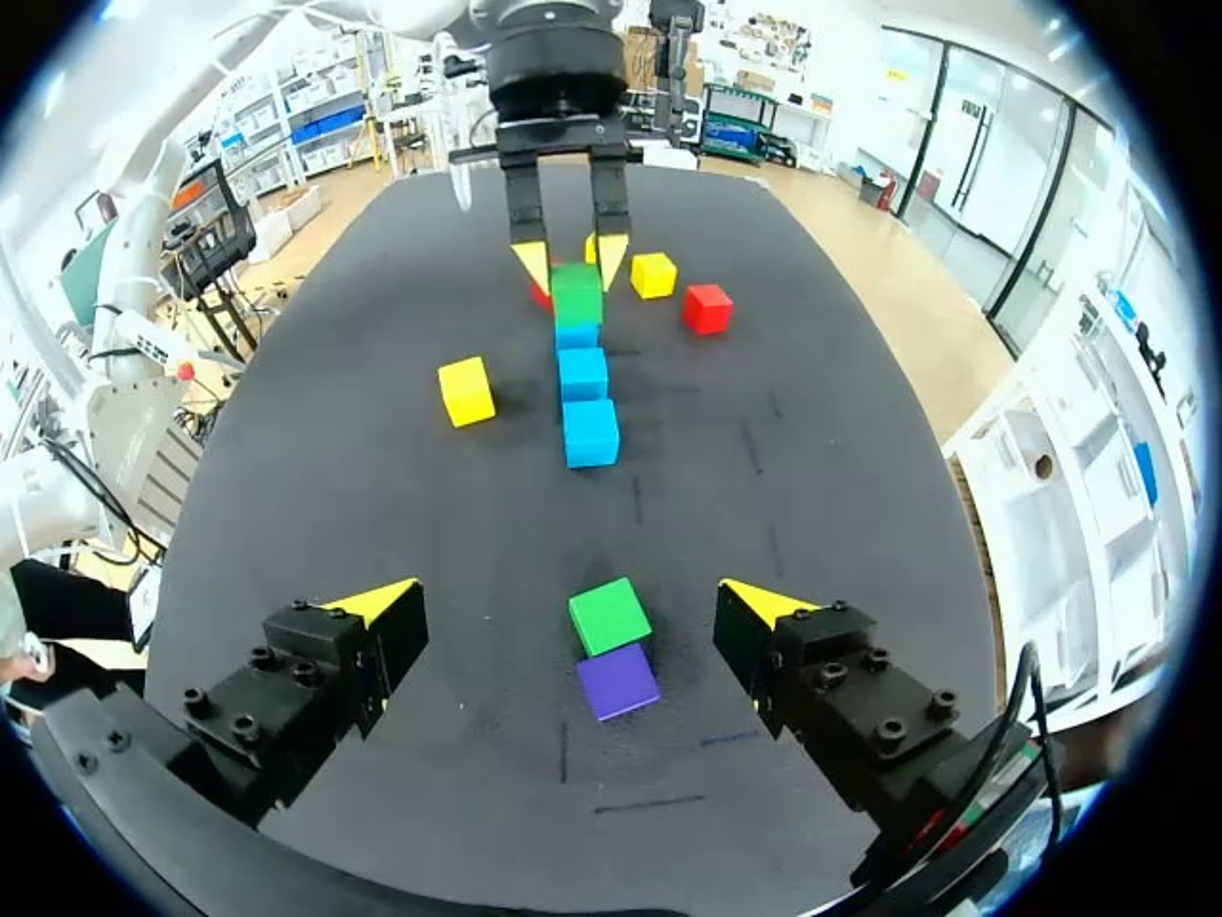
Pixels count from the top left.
- width of the blue cube at (592,428) in cm? A rough figure will do.
- 3 centimeters
- How much distance separates the camera from the blue cube at (592,428) in cm? A rough figure will do.
- 23 centimeters
- Give me the depth of the purple cube at (617,679). Answer in cm. A rough figure will do.
- 16 centimeters
